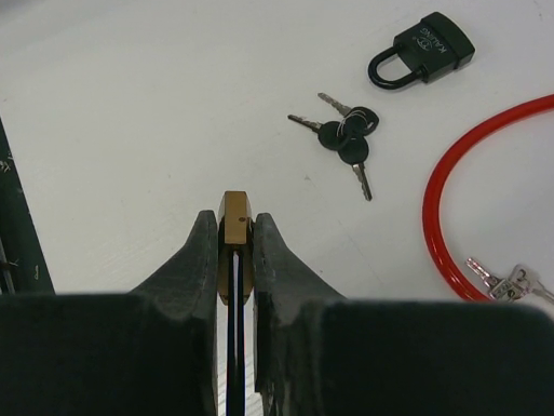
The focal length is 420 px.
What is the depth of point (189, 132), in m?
0.406
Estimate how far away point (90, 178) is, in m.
0.401
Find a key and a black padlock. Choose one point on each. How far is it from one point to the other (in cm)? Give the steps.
Key: pixel (353, 153), depth: about 36.6 cm
Black padlock: pixel (433, 47), depth: about 37.7 cm
Offset across the image: about 12.3 cm
Depth offset = 37.7 - 36.6 = 1.1 cm
Distance = sqrt(offset across the image^2 + depth offset^2) = sqrt(12.3^2 + 1.1^2) = 12.3 cm
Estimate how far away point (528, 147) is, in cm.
35.2
